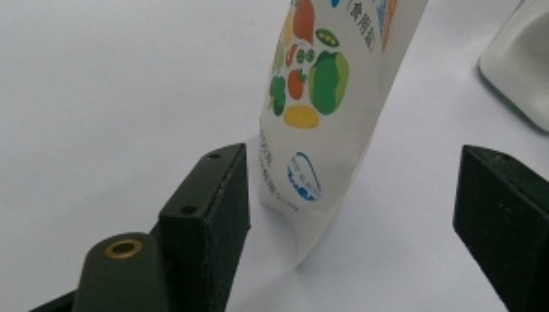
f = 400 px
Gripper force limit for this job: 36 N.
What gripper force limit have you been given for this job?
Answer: The gripper force limit is 36 N.
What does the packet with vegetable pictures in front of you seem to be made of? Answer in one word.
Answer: Plastic
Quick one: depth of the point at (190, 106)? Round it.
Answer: 8 inches
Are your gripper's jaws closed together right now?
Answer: No, the jaws are open with a wide gap between them.
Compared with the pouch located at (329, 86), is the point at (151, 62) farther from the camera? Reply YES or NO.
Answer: YES
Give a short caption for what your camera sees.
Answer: Printed packet between open black gripper jaws
